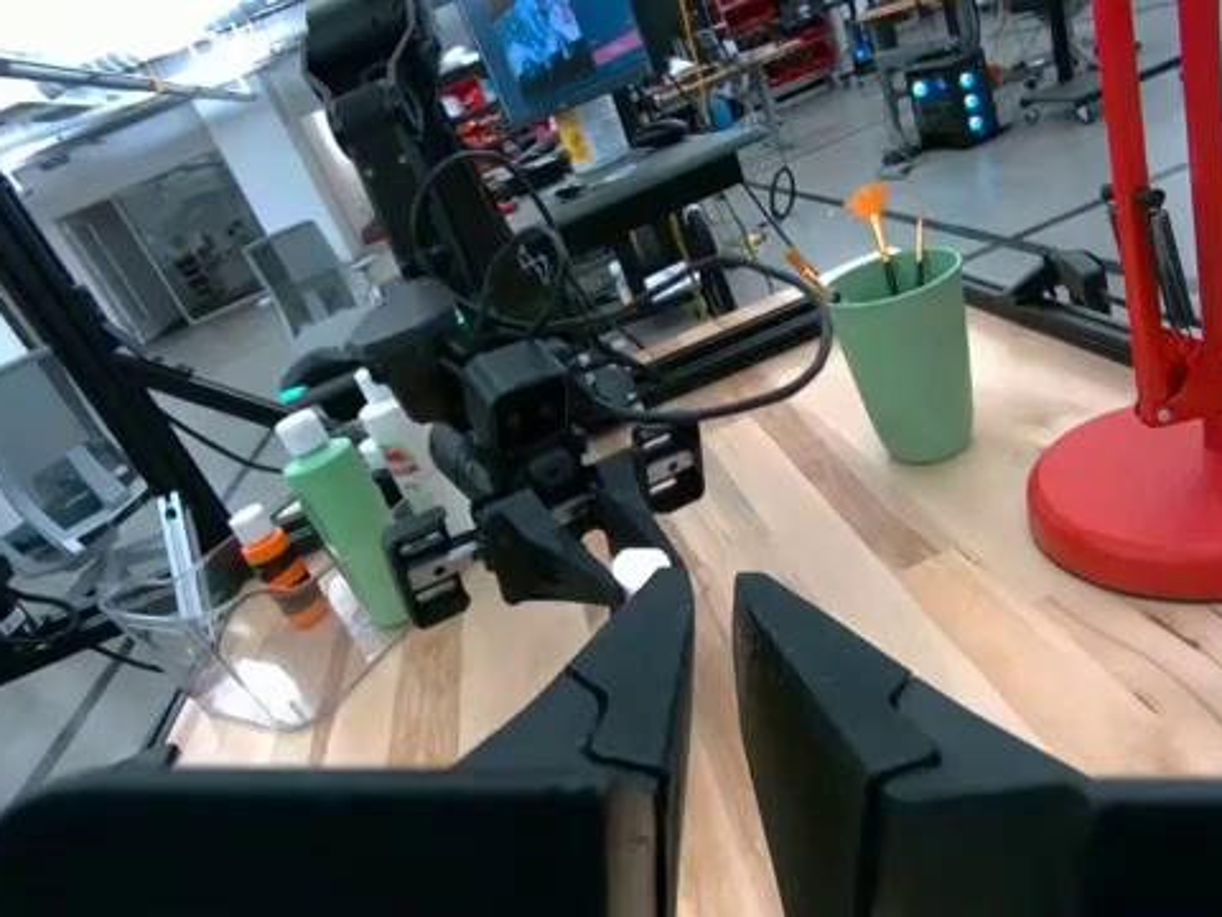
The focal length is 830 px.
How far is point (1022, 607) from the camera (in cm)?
40.8
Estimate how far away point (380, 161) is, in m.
0.488
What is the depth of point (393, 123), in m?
0.482
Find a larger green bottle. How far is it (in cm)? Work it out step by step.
Location: (327, 475)
Edge pixels: (321, 535), (382, 498)
Span in pixels = sqrt((382 - 321)^2 + (535 - 498)^2) = 71 px
Actual span: about 4.8 cm
Distance = focal length * actual span / span in pixels = 830 * 4.8 / 71 = 56.1 cm
